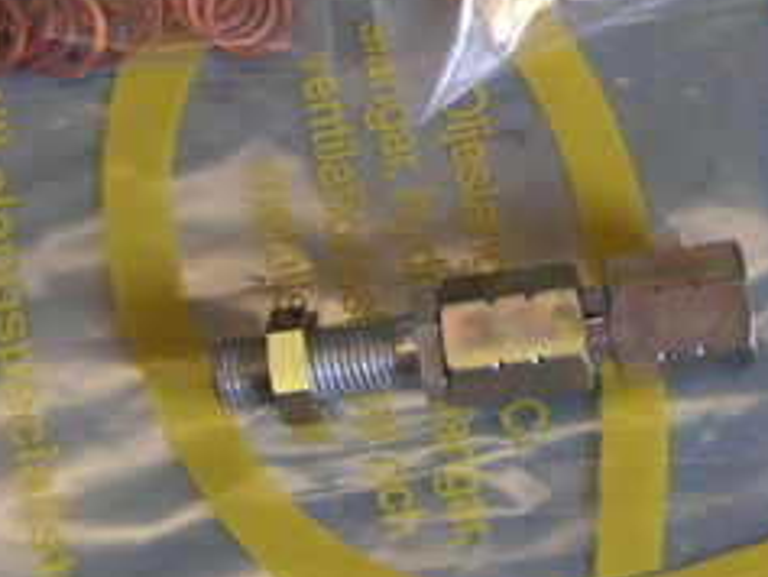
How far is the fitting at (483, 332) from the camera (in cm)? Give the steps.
Edges: (209, 373), (750, 301)
True span ≈ 9.2 cm
Span in pixels = √((750 − 209)² + (373 − 301)²) = 546 px
Focal length ≈ 2280 px
Depth = focal length × true span ÷ span in pixels = 2280 × 9.2 ÷ 546 = 38.4 cm
